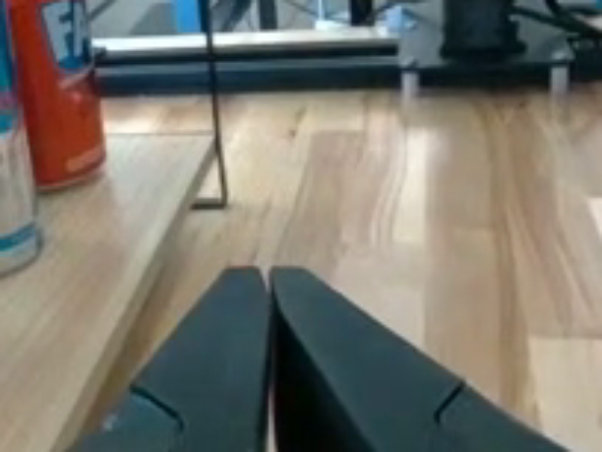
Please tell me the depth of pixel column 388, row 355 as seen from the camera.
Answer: 84 millimeters
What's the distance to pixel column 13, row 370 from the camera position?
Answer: 351 millimeters
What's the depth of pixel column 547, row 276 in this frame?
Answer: 484 millimeters
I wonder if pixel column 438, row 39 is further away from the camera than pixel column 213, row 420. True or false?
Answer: true
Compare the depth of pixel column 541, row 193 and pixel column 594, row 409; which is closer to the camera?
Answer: pixel column 594, row 409
